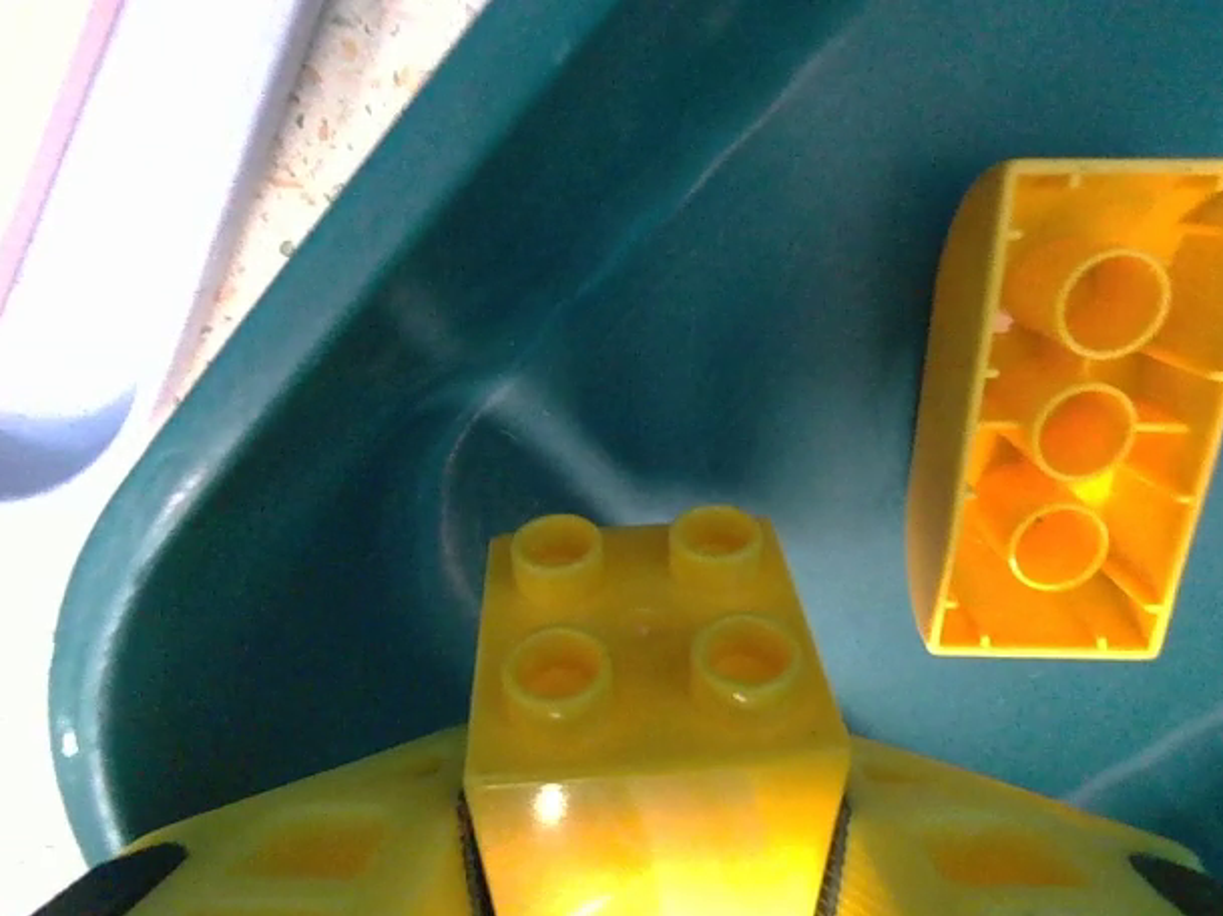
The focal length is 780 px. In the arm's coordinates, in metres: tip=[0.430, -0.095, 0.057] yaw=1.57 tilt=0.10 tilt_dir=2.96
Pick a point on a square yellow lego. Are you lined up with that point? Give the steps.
Square yellow lego: pixel (653, 665)
Spot straight below the gripper: (653, 768)
Offset right in the image: about 0.000 m
Offset up in the image: about 0.021 m
Image right, in the arm's axes = (cos(yaw), sin(yaw)) = (cos(1.57), sin(1.57)) = (0.001, 1.000)
Image up, in the arm's axes = (-sin(yaw), cos(yaw)) = (-1.000, 0.001)
Move = offset right * image right + offset up * image up = 0.000 * (0.001, 1.000) + 0.021 * (-1.000, 0.001) = (-0.021, 0.000) m
Target = tip + move = (0.430, -0.095) + (-0.021, 0.000) = (0.409, -0.095) m
Distance to move = sqrt((-0.021)^2 + 0.000^2) = 0.021 m
Lined up (within 0.02 m)? 0.021 >= 0.02, so no
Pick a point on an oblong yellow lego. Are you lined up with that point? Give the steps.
Oblong yellow lego: pixel (1075, 412)
Spot straight below the gripper: (653, 768)
Offset right in the image: about 0.054 m
Offset up in the image: about 0.037 m
Image right, in the arm's axes = (cos(yaw), sin(yaw)) = (cos(1.57), sin(1.57)) = (0.001, 1.000)
Image up, in the arm's axes = (-sin(yaw), cos(yaw)) = (-1.000, 0.001)
Move = offset right * image right + offset up * image up = 0.054 * (0.001, 1.000) + 0.037 * (-1.000, 0.001) = (-0.037, 0.054) m
Target = tip + move = (0.430, -0.095) + (-0.037, 0.054) = (0.393, -0.041) m
Distance to move = sqrt((-0.037)^2 + 0.054^2) = 0.065 m
Lined up (within 0.02 m)? 0.065 >= 0.02, so no
